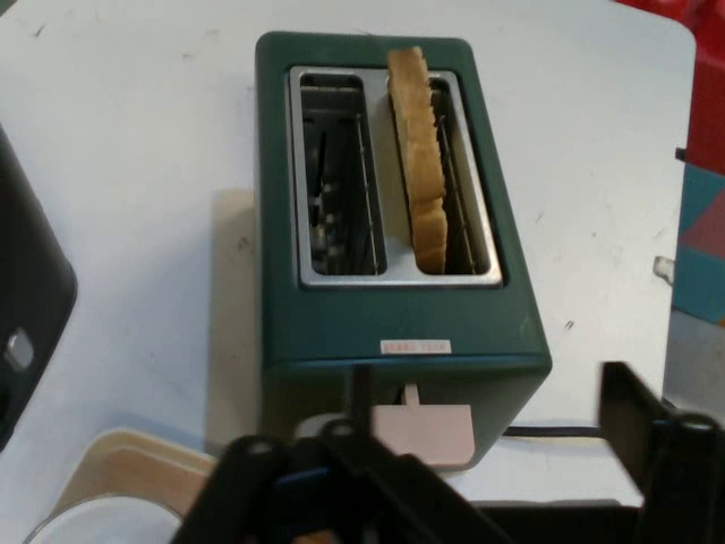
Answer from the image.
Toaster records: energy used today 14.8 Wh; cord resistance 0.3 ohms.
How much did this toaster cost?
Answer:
Can't tell from the photo.
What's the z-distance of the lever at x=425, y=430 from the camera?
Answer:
Approximately 0.286 metres.
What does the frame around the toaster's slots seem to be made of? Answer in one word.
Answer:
Metal
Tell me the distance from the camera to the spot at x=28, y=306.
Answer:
Approximately 0.397 metres.
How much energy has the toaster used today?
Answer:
14.8 Wh
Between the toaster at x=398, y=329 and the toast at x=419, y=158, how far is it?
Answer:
Approximately 0.074 metres.
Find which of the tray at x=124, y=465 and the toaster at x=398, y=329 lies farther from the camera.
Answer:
The tray.
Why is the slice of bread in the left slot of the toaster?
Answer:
The slice is actually in the right slot; the left one is empty.
